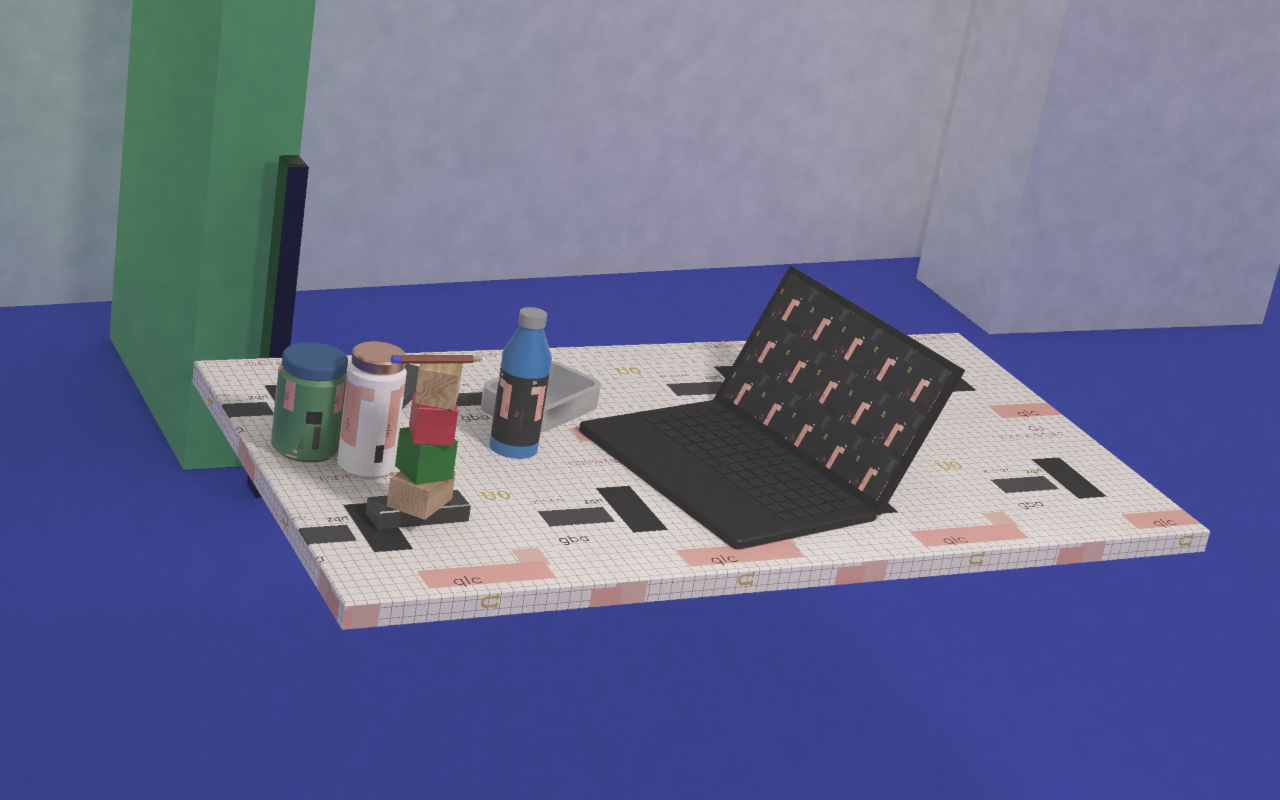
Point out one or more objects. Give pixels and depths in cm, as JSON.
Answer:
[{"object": "laptop", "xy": [792, 423], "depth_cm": 268.0}, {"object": "bottle", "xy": [522, 388], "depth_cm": 253.5}]

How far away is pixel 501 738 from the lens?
11.952 feet

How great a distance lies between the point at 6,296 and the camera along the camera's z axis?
4814 mm

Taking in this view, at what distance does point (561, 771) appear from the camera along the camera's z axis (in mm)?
3586

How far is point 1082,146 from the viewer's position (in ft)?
17.79

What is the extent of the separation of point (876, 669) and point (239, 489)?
1203 millimetres

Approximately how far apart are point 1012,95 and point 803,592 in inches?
66.72

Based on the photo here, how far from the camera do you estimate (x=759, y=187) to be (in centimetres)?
564.0

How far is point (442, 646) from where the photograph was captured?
12.686 feet

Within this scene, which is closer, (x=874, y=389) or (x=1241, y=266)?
(x=874, y=389)

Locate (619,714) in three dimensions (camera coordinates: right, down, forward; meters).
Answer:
(-0.033, 0.508, 3.761)

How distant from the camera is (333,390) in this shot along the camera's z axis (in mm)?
2452

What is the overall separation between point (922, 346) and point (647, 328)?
2693 millimetres

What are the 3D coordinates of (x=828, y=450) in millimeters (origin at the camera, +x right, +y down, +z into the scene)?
(213, 57, 2633)

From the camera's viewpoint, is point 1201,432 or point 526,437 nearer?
point 526,437

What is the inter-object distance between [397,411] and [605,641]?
1.58 m

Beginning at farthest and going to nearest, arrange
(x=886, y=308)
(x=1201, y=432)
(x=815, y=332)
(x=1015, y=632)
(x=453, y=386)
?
(x=886, y=308), (x=1201, y=432), (x=1015, y=632), (x=815, y=332), (x=453, y=386)

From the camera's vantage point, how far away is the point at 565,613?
4.03m
